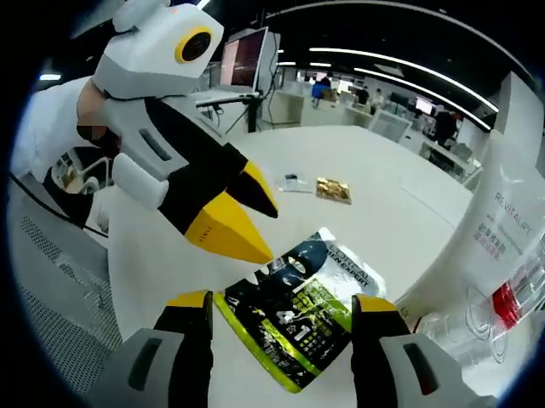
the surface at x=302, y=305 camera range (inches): 6.1
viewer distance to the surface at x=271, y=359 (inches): 4.4
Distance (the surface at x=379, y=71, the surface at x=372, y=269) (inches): 206.7
